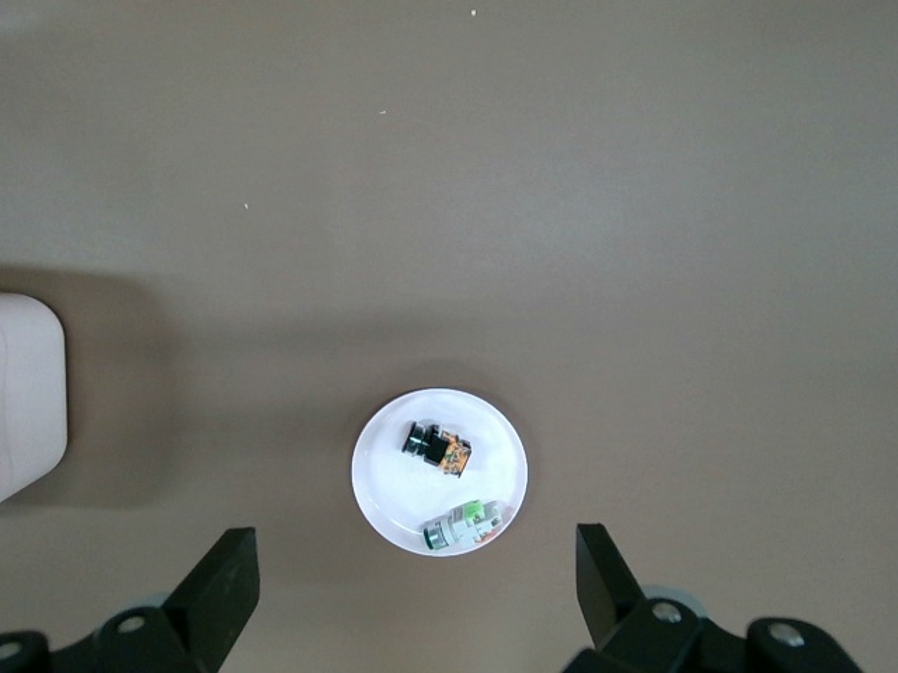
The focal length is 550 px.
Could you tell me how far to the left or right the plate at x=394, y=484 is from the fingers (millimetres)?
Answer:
left 47
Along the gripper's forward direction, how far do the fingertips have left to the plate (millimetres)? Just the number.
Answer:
409
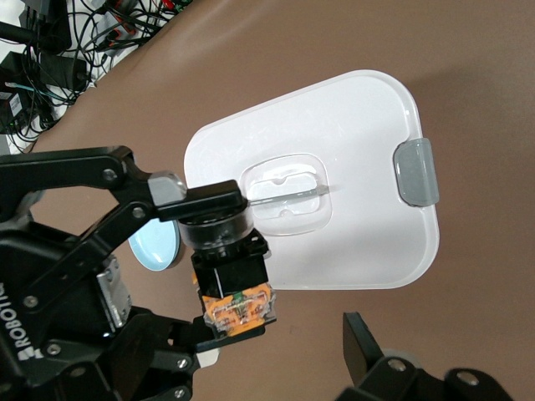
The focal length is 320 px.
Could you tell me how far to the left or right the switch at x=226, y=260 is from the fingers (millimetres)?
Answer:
left 6
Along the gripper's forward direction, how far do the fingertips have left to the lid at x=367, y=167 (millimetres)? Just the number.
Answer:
190
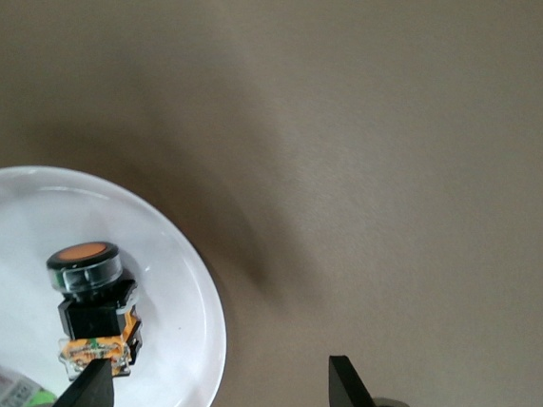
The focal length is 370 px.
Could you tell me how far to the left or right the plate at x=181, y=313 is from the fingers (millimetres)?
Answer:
left 25
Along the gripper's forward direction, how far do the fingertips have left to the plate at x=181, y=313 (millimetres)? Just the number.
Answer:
49
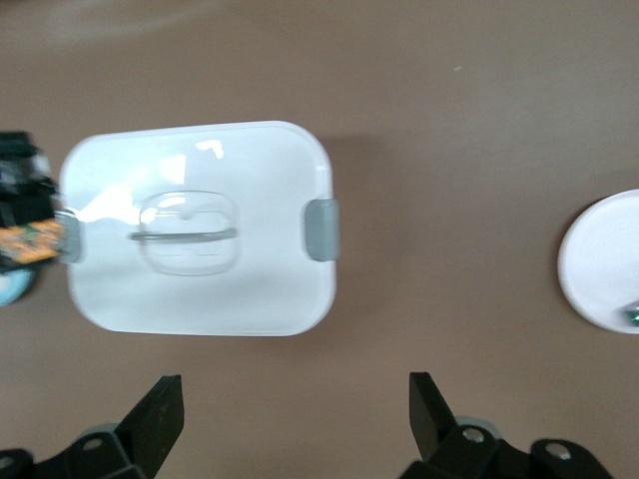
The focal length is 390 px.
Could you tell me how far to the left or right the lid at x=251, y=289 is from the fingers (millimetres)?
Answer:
left 67
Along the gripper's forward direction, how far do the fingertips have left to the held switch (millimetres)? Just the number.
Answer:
195
